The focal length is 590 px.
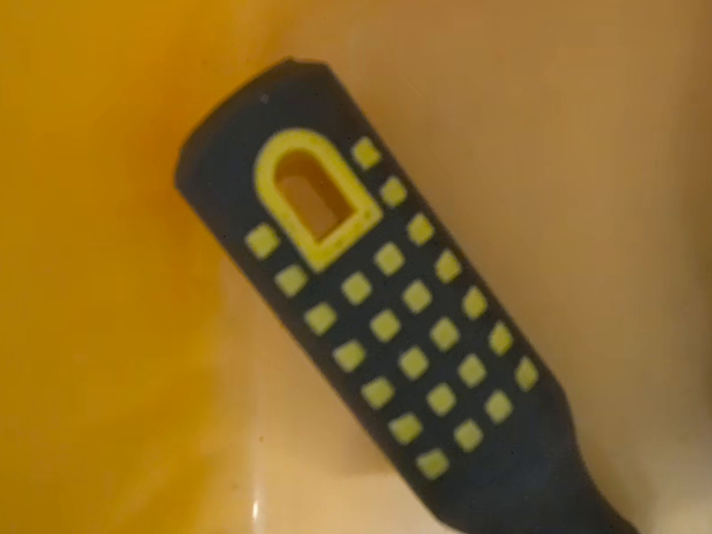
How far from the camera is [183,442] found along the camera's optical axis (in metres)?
0.11

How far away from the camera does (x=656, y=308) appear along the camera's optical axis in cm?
9.2

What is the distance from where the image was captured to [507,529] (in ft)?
0.28

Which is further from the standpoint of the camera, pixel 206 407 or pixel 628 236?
pixel 206 407

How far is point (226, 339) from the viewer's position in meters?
0.12

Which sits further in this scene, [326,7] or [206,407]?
[206,407]

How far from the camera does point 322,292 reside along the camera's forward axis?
0.08 metres

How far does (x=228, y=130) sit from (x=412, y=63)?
0.03m

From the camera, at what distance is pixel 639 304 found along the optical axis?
0.09m

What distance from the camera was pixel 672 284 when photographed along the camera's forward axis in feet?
0.30

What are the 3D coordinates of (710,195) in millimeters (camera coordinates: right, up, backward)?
(55, 10, -87)

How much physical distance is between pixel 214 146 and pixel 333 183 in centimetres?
1.6

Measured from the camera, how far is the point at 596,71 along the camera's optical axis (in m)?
0.09

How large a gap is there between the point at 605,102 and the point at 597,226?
1.8 cm

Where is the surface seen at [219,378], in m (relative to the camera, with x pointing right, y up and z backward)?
(-0.025, -0.019, -0.115)

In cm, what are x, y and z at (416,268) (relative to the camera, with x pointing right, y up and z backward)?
(0.9, 0.0, -8.1)

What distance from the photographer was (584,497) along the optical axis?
0.281 feet

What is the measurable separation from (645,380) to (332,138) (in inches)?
2.47

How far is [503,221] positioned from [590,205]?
1.4cm

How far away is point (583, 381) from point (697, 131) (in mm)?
41
